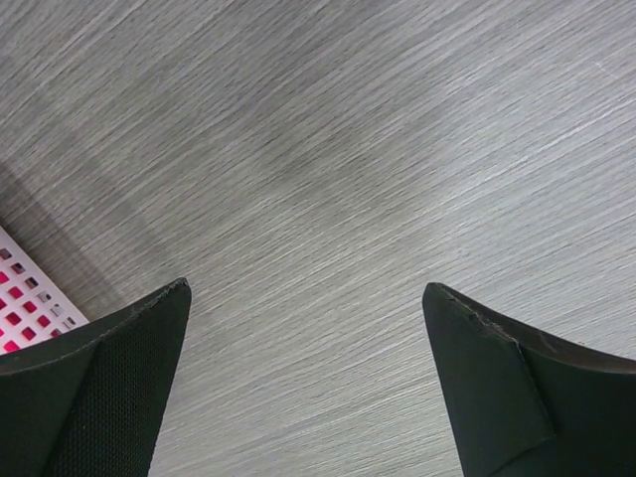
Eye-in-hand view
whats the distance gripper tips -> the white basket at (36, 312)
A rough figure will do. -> ~7 inches
